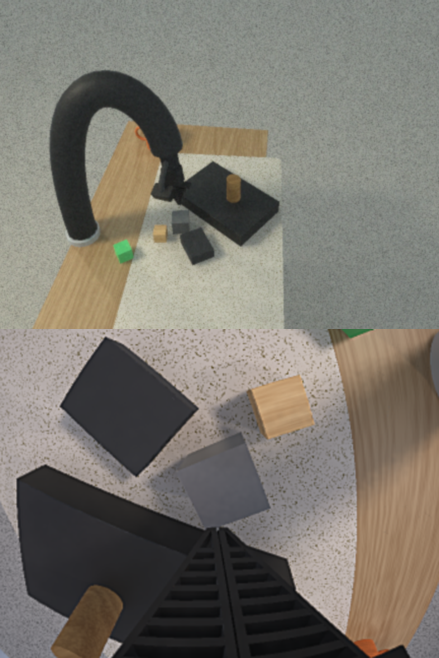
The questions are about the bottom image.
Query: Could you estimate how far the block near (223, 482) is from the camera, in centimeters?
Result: 15.1 cm
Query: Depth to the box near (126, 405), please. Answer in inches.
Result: 5.7 in
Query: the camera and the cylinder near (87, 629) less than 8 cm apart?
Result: No
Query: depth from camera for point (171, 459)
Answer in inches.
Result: 7.6 in
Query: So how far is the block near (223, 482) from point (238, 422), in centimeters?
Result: 5.8 cm
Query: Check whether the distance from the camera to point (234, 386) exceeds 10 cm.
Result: Yes
